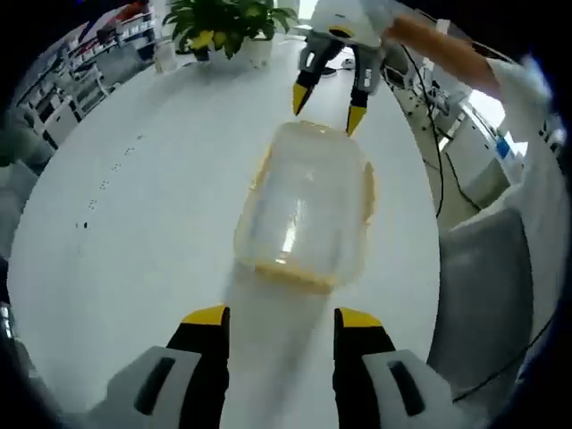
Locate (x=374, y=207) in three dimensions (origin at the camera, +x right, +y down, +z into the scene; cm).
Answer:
(13.7, -2.0, 26.0)

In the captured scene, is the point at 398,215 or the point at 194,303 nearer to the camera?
the point at 194,303

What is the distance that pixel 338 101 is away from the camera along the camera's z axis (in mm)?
398

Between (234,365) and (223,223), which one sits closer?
(234,365)

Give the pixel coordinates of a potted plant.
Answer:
(223,22)

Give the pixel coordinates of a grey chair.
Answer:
(487, 295)

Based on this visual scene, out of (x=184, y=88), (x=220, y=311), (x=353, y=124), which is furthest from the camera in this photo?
(x=184, y=88)

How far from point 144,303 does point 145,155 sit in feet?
0.835

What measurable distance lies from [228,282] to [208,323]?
0.383 ft

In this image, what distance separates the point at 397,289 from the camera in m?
0.208

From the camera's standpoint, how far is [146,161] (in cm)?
25.6

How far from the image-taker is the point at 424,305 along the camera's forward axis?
19.9 cm

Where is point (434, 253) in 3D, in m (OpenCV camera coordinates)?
(0.254, 0.053, 0.238)

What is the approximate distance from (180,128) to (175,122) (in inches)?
1.28

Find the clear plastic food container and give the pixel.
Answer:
(308, 206)

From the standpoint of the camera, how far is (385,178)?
0.291 metres

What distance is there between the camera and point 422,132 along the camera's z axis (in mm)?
2016

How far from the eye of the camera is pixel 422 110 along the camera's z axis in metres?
2.106

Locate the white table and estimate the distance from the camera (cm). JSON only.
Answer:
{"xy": [134, 223], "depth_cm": 20.6}

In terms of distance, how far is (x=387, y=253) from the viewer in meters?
0.230

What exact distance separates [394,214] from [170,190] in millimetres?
339
